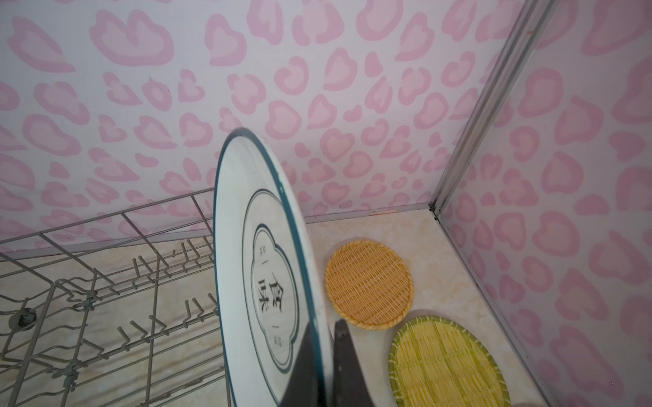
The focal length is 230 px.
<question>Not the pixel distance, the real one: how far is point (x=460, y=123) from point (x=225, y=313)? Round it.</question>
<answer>Roughly 0.54m.</answer>
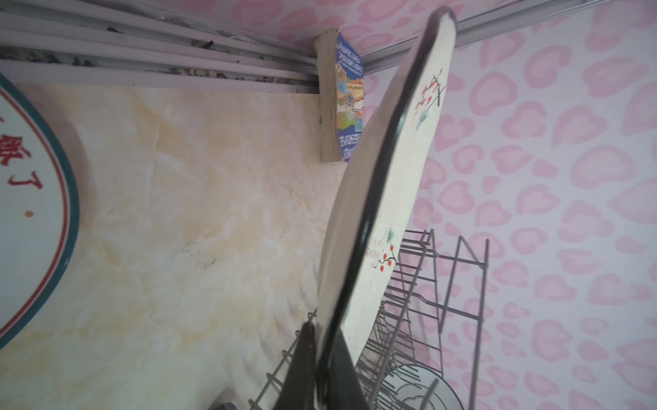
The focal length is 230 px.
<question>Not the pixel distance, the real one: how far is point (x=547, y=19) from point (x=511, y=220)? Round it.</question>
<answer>Roughly 0.33m.</answer>
